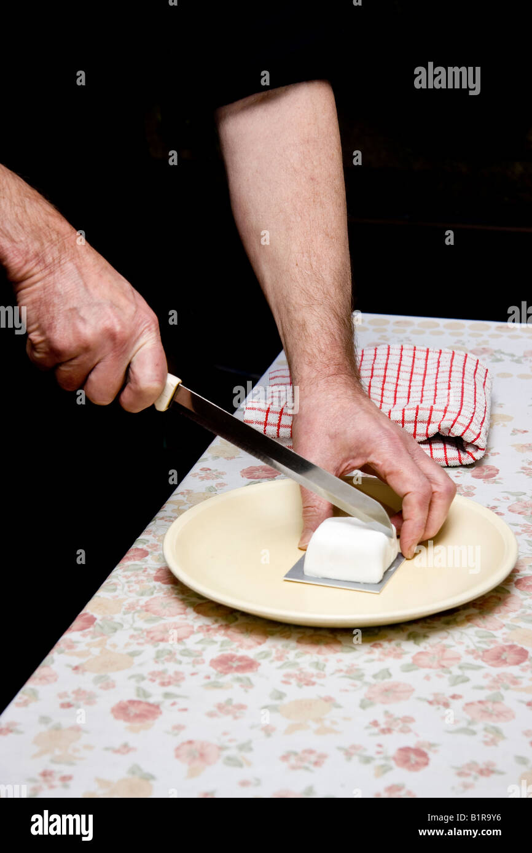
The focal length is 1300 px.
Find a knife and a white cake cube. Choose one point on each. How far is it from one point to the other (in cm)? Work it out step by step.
Knife: pixel (274, 454), depth ~ 98.0 cm
White cake cube: pixel (349, 551), depth ~ 93.4 cm
Gap in the image plane ~ 8.8 cm
Depth gap = 98.0 - 93.4 = 4.6 cm
Total distance = sqrt(gap in the image plane**2 + depth gap**2) = sqrt(8.8**2 + 4.6**2) = 9.9 cm
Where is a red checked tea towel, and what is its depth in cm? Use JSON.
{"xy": [403, 397], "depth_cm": 124.6}
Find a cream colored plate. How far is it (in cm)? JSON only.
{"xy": [268, 542], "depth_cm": 102.7}
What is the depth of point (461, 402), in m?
1.205
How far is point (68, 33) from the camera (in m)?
1.256
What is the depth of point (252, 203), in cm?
126.6
